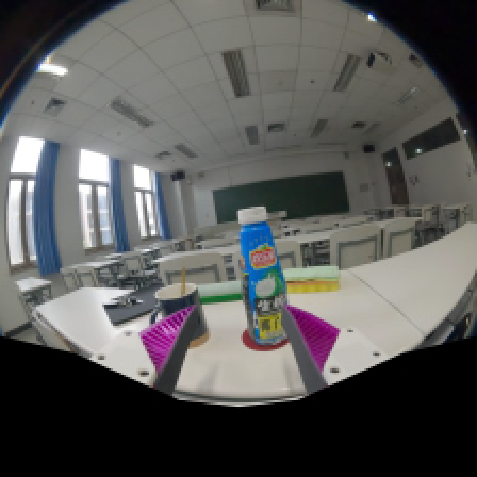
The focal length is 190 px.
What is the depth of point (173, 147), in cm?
388.6
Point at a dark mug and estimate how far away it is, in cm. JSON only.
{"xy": [165, 307], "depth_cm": 25.7}
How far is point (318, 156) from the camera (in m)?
5.334
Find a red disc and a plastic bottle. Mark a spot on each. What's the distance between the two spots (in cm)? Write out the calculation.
Red disc: pixel (245, 339), depth ≈ 27.7 cm
Plastic bottle: pixel (265, 286), depth ≈ 23.6 cm
Gap in the image plane ≈ 10.8 cm
Depth gap = 27.7 - 23.6 = 4.1 cm
Distance = √(gap in the image plane² + depth gap²) = √(10.8² + 4.1²) = 11.6 cm
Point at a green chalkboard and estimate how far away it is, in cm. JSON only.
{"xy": [318, 194], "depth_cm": 535.5}
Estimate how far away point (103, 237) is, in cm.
350.5
